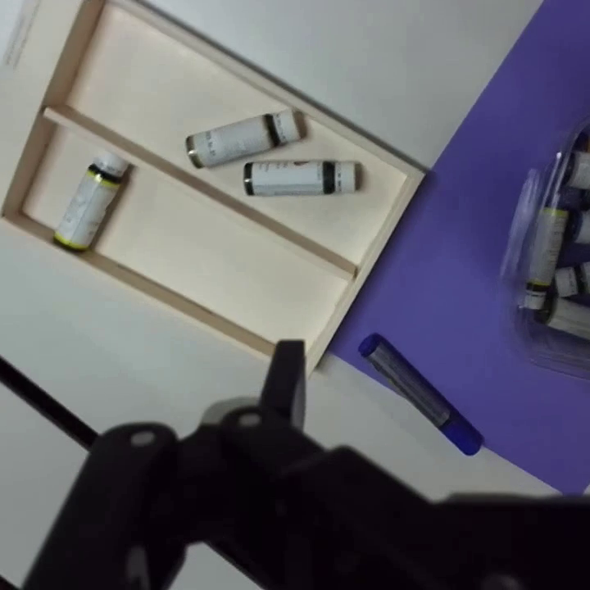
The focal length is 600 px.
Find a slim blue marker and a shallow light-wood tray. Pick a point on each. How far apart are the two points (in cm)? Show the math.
Slim blue marker: pixel (419, 392), depth ≈ 46.8 cm
Shallow light-wood tray: pixel (206, 262), depth ≈ 45.8 cm
Difference in the image plane ≈ 19.1 cm
Depth difference = 46.8 - 45.8 = 1.0 cm
Total distance = √(difference in the image plane² + depth difference²) = √(19.1² + 1.0²) = 19.1 cm
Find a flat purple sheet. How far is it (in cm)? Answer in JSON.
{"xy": [457, 270], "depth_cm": 46.1}
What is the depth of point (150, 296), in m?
0.45
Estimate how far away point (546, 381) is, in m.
0.48
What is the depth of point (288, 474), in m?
0.09
